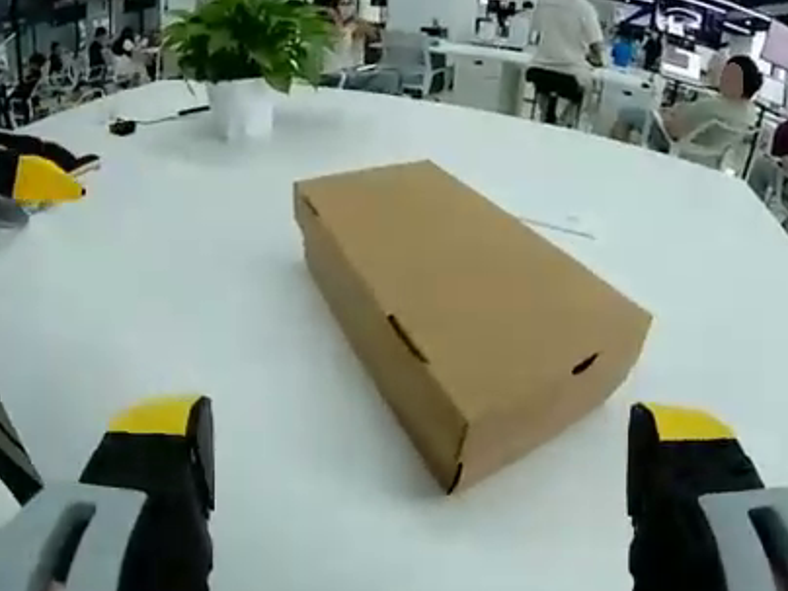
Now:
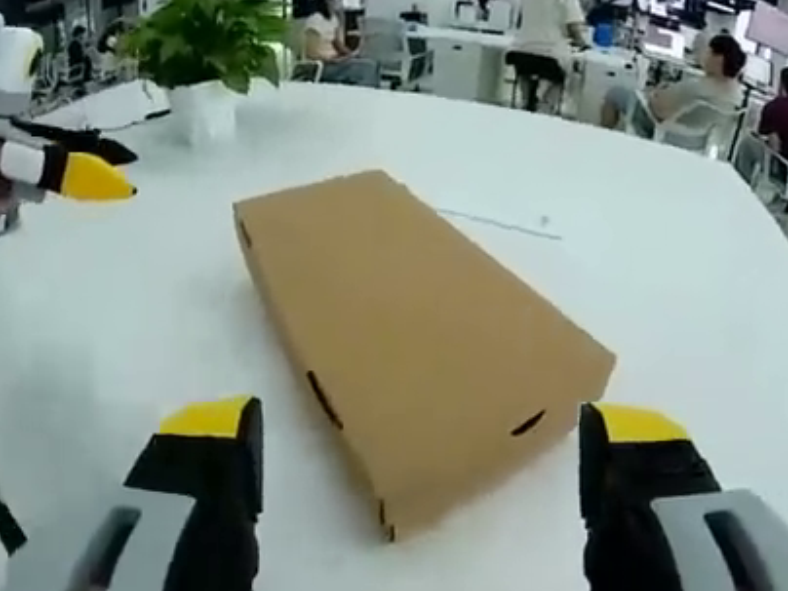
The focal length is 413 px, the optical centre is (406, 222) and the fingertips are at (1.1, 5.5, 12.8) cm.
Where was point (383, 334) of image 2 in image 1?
[452, 287]
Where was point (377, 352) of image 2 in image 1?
[449, 301]
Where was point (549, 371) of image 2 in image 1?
[597, 323]
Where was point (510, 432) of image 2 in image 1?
[570, 370]
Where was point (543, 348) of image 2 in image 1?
[590, 304]
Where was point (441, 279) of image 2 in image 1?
[498, 248]
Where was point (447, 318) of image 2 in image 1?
[507, 278]
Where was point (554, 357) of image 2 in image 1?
[601, 312]
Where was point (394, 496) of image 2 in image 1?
[476, 420]
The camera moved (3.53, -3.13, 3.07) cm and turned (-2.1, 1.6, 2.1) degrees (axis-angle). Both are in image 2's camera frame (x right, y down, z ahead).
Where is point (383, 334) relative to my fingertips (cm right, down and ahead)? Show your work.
Match in image 1: (452, 287)
Lens distortion: small
Corrected for the turn = (452, 287) rotated by (2.1, -1.6, -2.1) degrees = (442, 270)
Disparity in y = 270 - 334 = -64 px
Pixels from centre = 270 - 222 = 48 px
Depth = (focal length * move down - pixels from centre * move ahead) / disparity = (413 * (-3.13) - 48 * 3.07) / (-64) = (-1292.69 - 147.36) / (-64) = -1440.05 / (-64) = 22.5 cm
Right of the camera ≈ -1.3 cm
Down from the camera ≈ 6.3 cm
From the fingertips = (right, down, depth) - fingertips = (-1.3, 6.3, 22.5) - (1.1, 5.5, 12.8) = (-2.4, 0.8, 9.7) cm
Would closing now pinch that exact spot? no
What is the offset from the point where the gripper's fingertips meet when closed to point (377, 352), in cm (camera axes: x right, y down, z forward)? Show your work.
Match in image 1: (449, 301)
Lens distortion: small
Corrected for the turn = (449, 301) rotated by (2.1, -1.6, -2.1) degrees = (440, 284)
Disparity in y = 284 - 352 = -68 px
Pixels from centre = 284 - 222 = 62 px
Depth = (focal length * move down - pixels from centre * move ahead) / disparity = (413 * (-3.13) - 62 * 3.07) / (-68) = (-1292.69 - 190.34) / (-68) = -1483.03 / (-68) = 21.8 cm
Right of the camera ≈ -1.6 cm
Down from the camera ≈ 7.1 cm
From the fingertips = (right, down, depth) - fingertips = (-1.6, 7.1, 21.8) - (1.1, 5.5, 12.8) = (-2.7, 1.6, 9.0) cm
Would closing now pinch that exact spot? no
